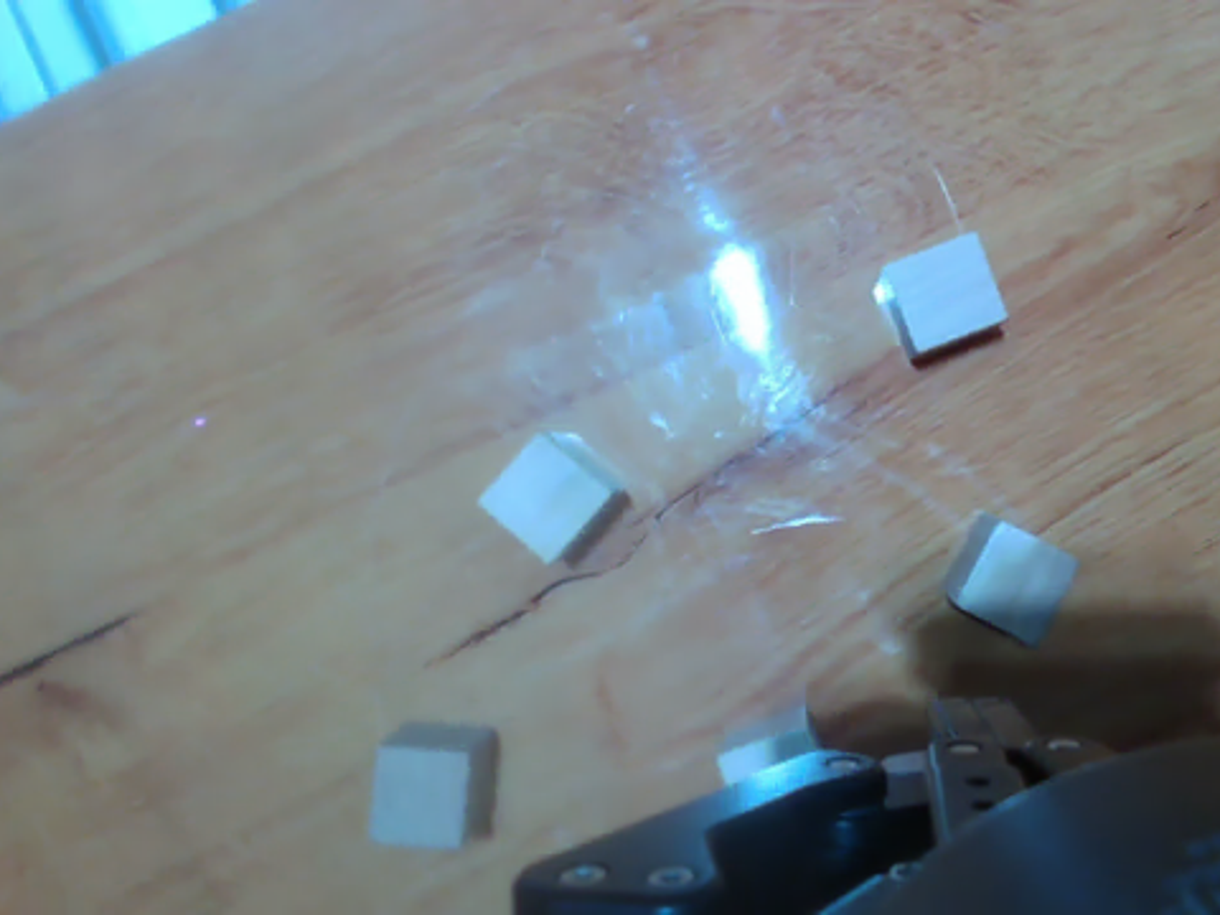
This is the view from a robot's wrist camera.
**If I stand where the camera is, which way do I move my hand to go from the cube at pixel (435, 758) to the small pale block at pixel (936, 288), left or right? Format: JSON**
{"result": "right"}

**If you swept your eyes up from the bottom edge of the picture, which of the small pale block at pixel (936, 288) or the cube at pixel (435, 758) would you come to first? Format: JSON**
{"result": "the cube"}

**If things can only be pushed rightward in the camera's view, which of the cube at pixel (435, 758) or the small pale block at pixel (936, 288) should be pushed to widen the gap between them? Format: JSON**
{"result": "the small pale block"}

